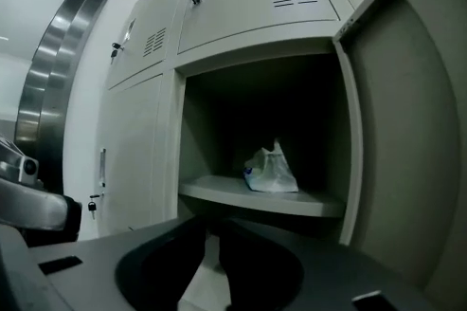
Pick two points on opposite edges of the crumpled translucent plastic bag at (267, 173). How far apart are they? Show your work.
True size ≈ 8.1 cm
Edge pixels: (246, 183), (287, 164)
Size in pixels = √((287 - 246)² + (183 - 164)²) = 45 px
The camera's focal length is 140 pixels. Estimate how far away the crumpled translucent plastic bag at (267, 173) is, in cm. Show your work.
Depth = focal length × true size / size in pixels = 140 × 8.1 / 45 = 25.2 cm
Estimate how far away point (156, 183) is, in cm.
23.4
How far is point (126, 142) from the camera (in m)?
0.287
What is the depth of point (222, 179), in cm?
36.3
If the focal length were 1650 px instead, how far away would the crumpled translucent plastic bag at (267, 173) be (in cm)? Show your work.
Depth = focal length × true size / size in pixels = 1650 × 8.1 / 45 = 297.0 cm
